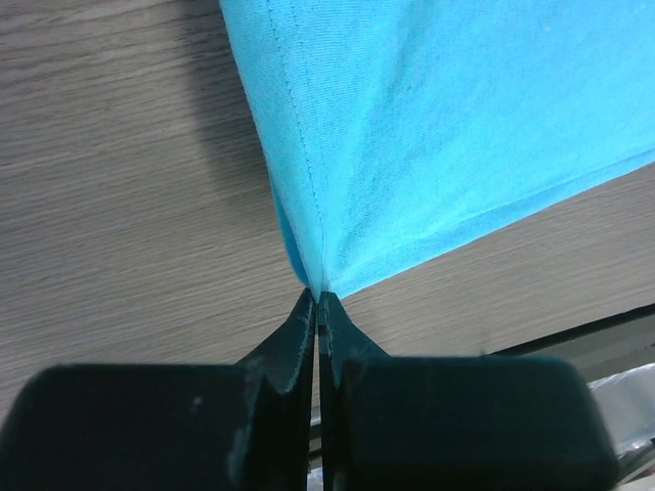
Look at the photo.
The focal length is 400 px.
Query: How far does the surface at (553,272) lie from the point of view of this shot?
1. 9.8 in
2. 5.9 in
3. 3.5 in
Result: 1
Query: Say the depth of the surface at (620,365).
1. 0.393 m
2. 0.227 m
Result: 1
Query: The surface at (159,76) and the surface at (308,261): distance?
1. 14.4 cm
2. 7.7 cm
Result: 2
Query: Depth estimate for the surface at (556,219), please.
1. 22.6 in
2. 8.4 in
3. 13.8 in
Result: 2
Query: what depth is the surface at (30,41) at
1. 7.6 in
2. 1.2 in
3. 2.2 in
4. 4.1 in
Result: 4
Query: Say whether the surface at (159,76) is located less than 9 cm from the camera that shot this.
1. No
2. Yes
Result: 1
